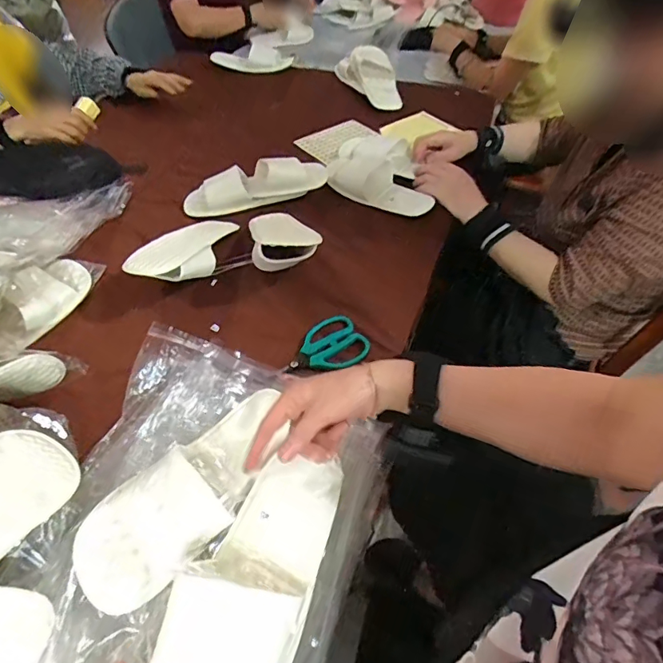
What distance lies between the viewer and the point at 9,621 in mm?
401

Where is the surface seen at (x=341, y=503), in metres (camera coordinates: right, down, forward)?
(0.010, 0.174, 0.468)

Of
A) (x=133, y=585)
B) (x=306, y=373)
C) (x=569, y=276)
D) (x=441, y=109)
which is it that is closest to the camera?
(x=133, y=585)

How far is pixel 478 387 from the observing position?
16.26 inches

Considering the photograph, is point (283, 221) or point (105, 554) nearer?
point (105, 554)

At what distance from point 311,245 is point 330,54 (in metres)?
1.370

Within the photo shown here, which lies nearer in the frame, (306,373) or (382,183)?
(306,373)

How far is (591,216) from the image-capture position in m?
0.753

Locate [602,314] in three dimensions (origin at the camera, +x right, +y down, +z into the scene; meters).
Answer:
(0.491, -0.031, 0.838)

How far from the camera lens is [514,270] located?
0.842 metres

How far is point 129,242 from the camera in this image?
793 mm

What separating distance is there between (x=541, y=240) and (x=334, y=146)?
18.14 inches

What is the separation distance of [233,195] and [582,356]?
0.734 m

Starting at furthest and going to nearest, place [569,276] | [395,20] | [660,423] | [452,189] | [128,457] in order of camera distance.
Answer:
[395,20]
[452,189]
[569,276]
[128,457]
[660,423]

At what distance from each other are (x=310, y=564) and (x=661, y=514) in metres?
0.297

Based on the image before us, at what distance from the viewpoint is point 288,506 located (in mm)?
466

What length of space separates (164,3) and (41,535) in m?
1.919

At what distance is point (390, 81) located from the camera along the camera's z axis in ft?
3.803

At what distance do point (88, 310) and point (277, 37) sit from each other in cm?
152.9

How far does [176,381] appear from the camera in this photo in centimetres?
57.2

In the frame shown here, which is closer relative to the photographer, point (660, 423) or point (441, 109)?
point (660, 423)

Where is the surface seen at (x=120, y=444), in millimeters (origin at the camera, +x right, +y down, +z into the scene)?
(-244, 131, 535)

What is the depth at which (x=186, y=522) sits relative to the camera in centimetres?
44.4
